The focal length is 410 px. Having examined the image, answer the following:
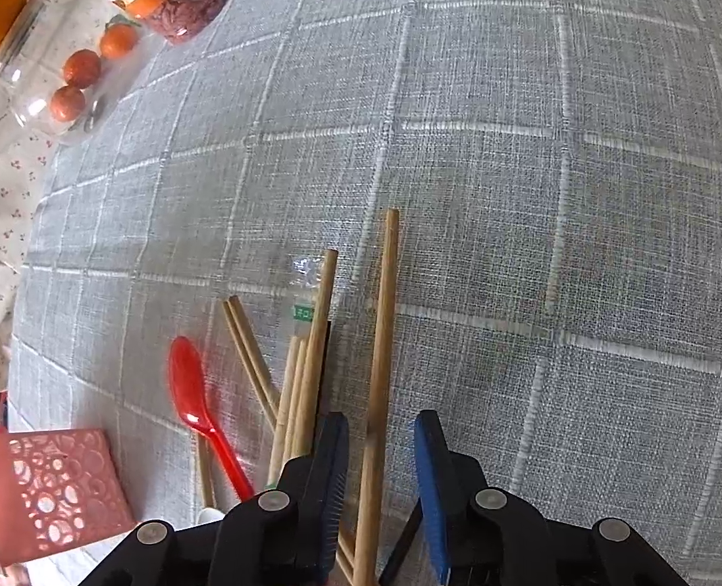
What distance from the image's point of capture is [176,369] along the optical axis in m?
0.170

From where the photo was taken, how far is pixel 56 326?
0.248m

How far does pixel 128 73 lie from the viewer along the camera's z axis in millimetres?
268

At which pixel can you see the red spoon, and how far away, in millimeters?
(190, 384), 167 millimeters

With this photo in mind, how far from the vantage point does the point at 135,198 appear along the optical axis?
0.219m

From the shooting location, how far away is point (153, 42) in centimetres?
26.1

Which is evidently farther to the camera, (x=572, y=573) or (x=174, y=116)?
(x=174, y=116)

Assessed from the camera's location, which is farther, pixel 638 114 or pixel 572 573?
pixel 638 114

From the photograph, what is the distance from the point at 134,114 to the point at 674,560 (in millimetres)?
385

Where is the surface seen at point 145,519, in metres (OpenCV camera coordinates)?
(-0.127, 0.128, 0.183)

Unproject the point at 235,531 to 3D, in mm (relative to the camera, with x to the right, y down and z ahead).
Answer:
(-25, 46, 66)

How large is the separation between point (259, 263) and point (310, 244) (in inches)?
1.01

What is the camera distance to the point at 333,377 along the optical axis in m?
0.146

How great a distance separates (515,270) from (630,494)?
8.5 cm

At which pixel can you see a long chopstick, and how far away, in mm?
(381, 357), 132 mm

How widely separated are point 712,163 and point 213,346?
0.217m

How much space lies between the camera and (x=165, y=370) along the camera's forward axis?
0.607 feet

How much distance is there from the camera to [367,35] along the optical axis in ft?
0.545

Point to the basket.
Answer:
(42, 492)

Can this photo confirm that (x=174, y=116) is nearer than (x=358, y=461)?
No
